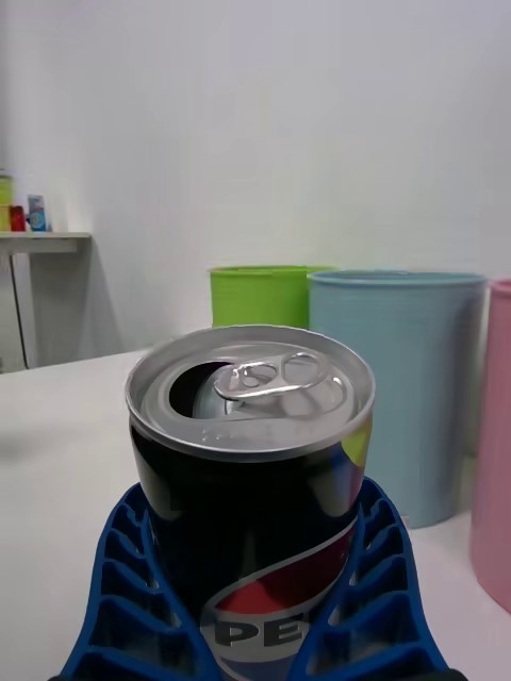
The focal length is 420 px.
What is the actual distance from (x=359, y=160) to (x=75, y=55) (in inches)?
49.61

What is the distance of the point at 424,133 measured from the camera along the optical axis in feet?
1.672

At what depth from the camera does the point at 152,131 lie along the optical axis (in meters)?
1.024

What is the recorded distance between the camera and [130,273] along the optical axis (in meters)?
1.262

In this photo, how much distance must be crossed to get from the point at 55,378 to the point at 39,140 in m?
1.446

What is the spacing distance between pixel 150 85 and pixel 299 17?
1.662 feet

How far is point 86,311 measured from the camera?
165.1 cm

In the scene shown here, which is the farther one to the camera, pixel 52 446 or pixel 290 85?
pixel 290 85

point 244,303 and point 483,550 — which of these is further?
point 244,303

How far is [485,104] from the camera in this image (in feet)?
1.487

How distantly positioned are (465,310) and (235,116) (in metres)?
0.626

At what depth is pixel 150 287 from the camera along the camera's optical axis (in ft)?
3.818

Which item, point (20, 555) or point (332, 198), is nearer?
point (20, 555)

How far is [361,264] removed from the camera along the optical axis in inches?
24.12

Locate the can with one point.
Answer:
(251, 469)

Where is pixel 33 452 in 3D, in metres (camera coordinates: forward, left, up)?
(0.534, 0.280, -0.140)

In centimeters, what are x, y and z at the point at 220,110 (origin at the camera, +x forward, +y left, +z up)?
(80.5, 5.8, 45.4)

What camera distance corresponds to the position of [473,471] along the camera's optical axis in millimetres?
459
